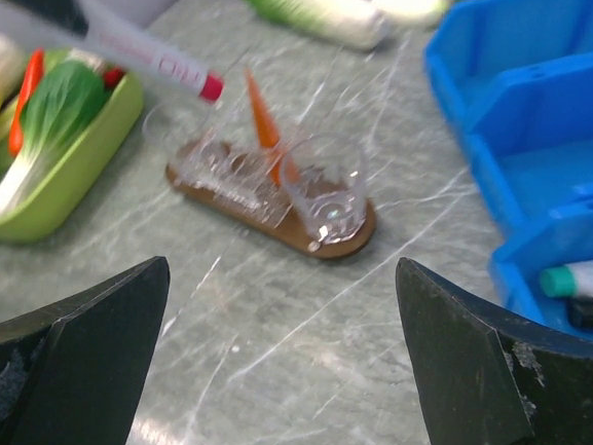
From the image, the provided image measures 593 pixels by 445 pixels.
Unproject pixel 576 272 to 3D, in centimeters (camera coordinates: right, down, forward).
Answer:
(25.3, 4.5, 36.3)

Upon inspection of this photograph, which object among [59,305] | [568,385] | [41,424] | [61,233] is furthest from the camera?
[61,233]

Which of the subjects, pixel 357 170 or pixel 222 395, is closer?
pixel 222 395

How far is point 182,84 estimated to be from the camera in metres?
0.368

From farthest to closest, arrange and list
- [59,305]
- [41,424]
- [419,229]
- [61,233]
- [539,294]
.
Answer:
[61,233] → [419,229] → [539,294] → [59,305] → [41,424]

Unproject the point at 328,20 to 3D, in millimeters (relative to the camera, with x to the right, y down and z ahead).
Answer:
(51, -322, 635)

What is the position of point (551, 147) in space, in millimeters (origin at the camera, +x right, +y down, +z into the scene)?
(302, -89, 475)

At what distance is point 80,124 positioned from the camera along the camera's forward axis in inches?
21.52

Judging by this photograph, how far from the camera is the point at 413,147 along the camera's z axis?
20.53 inches

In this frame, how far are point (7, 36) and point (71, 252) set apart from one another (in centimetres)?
42.6

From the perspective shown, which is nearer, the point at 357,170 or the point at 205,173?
the point at 205,173

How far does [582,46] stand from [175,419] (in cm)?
68.0

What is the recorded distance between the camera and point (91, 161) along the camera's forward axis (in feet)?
1.899

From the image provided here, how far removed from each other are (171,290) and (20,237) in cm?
23.7

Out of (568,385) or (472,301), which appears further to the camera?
(472,301)

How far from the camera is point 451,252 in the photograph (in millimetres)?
434

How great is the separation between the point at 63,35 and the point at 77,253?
0.317m

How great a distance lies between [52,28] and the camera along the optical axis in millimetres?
307

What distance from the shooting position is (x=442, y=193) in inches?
18.73

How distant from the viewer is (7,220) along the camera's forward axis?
1.604ft

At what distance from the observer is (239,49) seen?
72.4 cm

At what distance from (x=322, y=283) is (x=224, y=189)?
0.483 feet

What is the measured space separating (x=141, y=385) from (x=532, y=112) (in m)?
0.460
